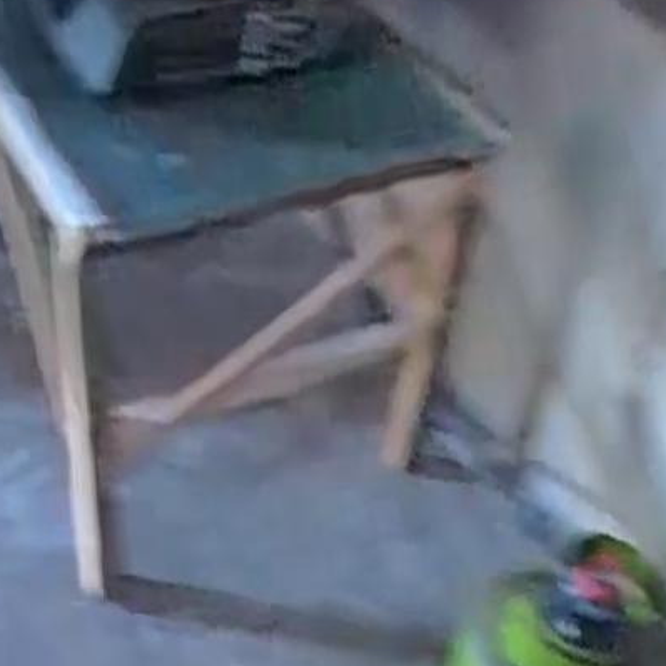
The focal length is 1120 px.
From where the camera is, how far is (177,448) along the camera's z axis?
1.752 m

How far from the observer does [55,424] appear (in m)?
1.671

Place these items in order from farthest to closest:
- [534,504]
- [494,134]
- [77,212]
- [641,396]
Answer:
[534,504], [641,396], [494,134], [77,212]

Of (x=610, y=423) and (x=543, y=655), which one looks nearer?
(x=543, y=655)

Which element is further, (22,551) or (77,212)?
(22,551)

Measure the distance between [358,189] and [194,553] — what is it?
730mm

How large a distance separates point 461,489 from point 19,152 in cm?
89.4

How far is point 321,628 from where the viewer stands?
1514 mm

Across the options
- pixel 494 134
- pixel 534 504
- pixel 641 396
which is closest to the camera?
pixel 494 134

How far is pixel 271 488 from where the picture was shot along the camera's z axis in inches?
70.79

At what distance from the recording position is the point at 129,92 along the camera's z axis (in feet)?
4.626

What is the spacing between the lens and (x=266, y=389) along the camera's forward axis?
4.821 feet

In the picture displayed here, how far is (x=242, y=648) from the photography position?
1.504 m

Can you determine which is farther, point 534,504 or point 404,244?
point 534,504

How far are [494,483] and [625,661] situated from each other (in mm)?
448

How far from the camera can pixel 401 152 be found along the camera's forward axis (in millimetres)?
1366

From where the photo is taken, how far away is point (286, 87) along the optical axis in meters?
1.342

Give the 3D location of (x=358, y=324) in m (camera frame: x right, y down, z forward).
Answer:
(0.034, -0.011, 1.578)

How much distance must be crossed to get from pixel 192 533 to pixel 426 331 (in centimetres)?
52.6

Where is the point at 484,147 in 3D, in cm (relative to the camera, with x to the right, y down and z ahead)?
(17.7, -21.5, 135.6)

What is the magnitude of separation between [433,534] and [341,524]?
0.492 ft

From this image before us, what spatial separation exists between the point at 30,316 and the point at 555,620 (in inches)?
33.10

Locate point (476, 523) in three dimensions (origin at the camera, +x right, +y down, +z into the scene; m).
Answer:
(0.230, 0.305, 1.794)
